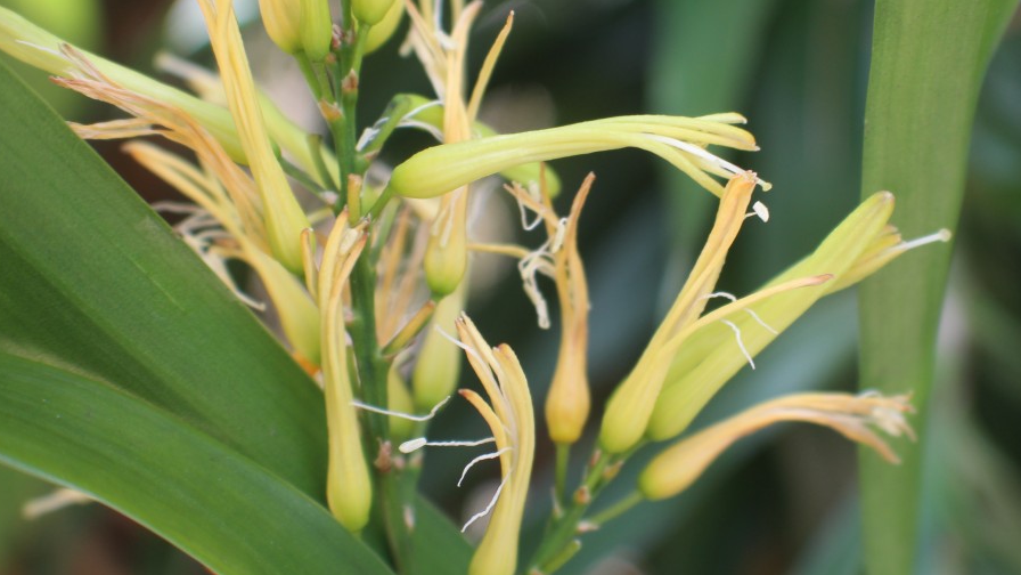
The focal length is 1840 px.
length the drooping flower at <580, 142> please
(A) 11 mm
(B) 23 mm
(B) 23 mm
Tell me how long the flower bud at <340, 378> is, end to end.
20 mm
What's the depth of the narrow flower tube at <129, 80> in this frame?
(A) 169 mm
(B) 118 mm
(B) 118 mm
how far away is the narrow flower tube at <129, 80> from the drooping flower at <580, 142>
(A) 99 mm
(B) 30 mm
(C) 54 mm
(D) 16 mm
(B) 30 mm
